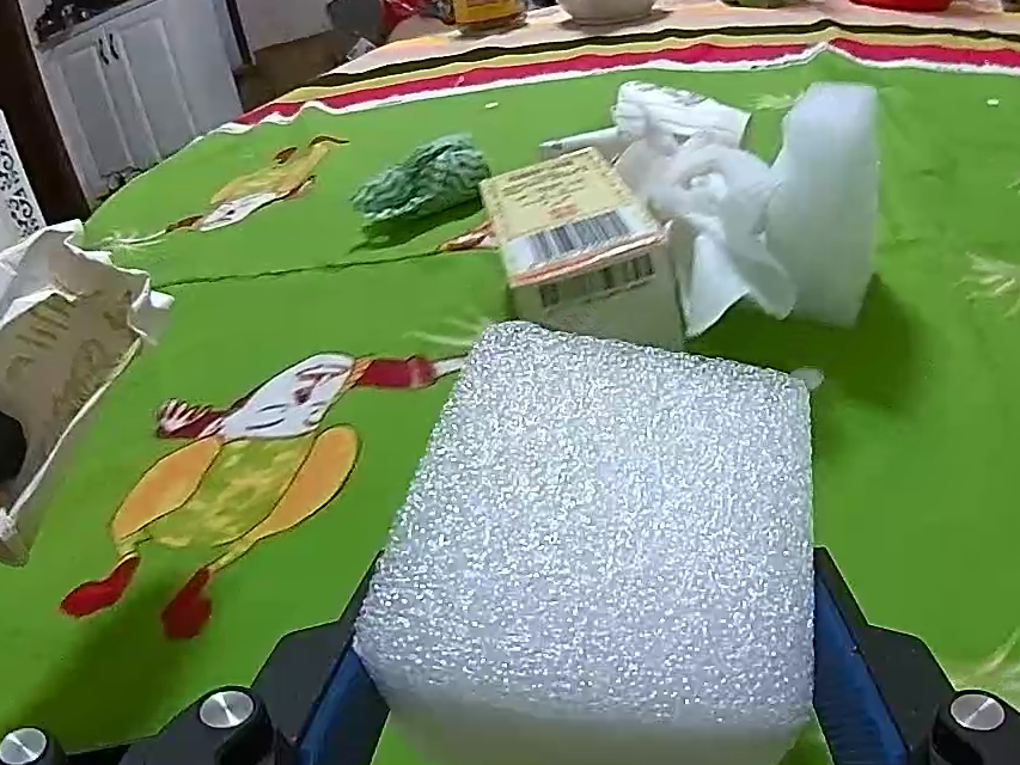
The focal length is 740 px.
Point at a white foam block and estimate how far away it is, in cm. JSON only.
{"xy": [586, 606], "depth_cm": 9.6}
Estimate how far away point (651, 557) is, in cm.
10.1
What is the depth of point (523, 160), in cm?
44.0
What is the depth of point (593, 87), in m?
0.550
